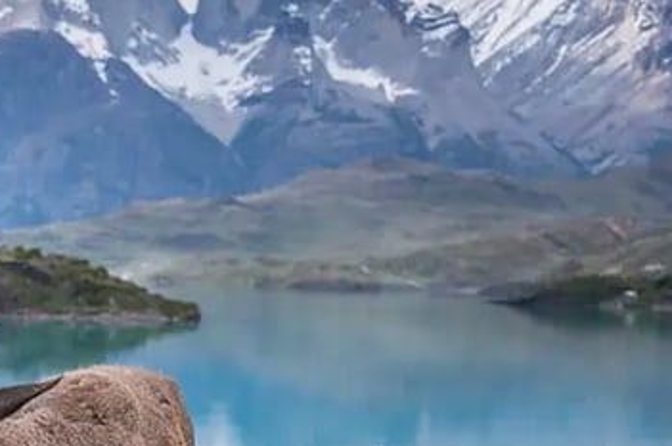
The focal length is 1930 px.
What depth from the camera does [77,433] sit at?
10351 mm

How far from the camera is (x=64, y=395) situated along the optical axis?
34.9 ft

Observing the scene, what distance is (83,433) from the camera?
10393 mm

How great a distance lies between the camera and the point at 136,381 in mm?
11382

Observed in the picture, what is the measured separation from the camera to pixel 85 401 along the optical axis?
35.0 ft
